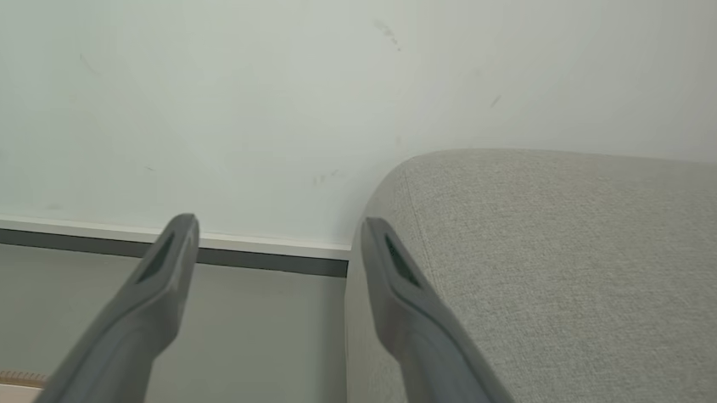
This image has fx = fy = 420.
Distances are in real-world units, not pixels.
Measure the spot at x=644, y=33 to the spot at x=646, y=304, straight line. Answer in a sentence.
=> The straight-line distance between the spot at x=644, y=33 and the spot at x=646, y=304 is 43.4 centimeters.
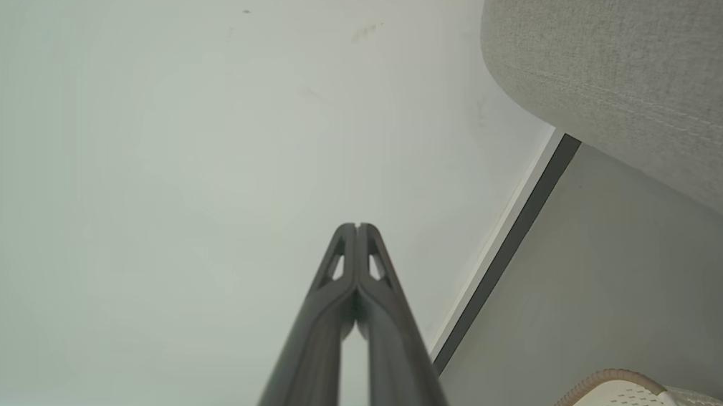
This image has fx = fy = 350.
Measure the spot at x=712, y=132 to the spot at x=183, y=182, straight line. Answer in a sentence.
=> The straight-line distance between the spot at x=712, y=132 and the spot at x=183, y=182 is 62.9 centimeters.
